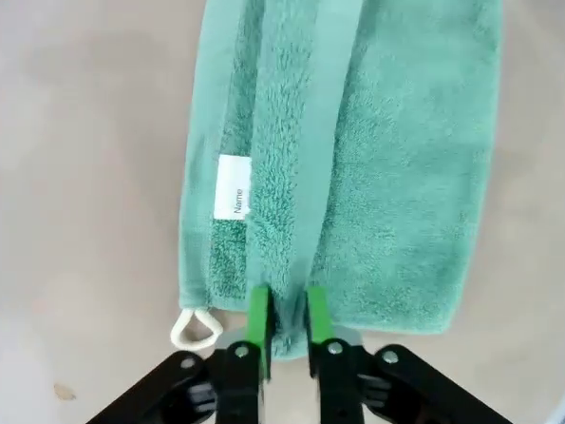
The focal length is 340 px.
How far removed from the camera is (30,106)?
0.150 metres

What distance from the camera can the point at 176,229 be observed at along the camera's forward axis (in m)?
0.174

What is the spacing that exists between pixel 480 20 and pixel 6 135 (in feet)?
0.924

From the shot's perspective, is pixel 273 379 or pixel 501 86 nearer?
pixel 501 86

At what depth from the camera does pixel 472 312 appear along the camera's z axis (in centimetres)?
20.4

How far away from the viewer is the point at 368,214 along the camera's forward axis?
170 millimetres

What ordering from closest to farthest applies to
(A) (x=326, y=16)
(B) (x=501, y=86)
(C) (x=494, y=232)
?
(A) (x=326, y=16) < (B) (x=501, y=86) < (C) (x=494, y=232)

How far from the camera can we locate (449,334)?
0.676 feet

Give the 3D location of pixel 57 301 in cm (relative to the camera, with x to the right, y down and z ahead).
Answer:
(-14.1, 5.5, 17.8)

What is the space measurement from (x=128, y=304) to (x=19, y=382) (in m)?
0.146

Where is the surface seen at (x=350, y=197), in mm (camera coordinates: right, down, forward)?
(34, -7, 168)

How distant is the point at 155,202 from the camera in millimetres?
169

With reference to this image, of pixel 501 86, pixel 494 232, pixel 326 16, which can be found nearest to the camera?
pixel 326 16

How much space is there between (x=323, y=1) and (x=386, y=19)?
0.126 ft

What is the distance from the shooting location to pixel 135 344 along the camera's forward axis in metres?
0.188

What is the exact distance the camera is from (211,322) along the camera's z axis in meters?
0.187

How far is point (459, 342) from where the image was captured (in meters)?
0.209

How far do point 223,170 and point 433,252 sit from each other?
11.9 cm

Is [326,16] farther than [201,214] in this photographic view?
No

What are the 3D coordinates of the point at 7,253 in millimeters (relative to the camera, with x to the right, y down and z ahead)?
(-175, 25, 168)

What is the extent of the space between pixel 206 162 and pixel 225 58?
0.169 feet

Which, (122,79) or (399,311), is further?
(399,311)

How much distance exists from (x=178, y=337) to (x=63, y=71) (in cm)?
16.4
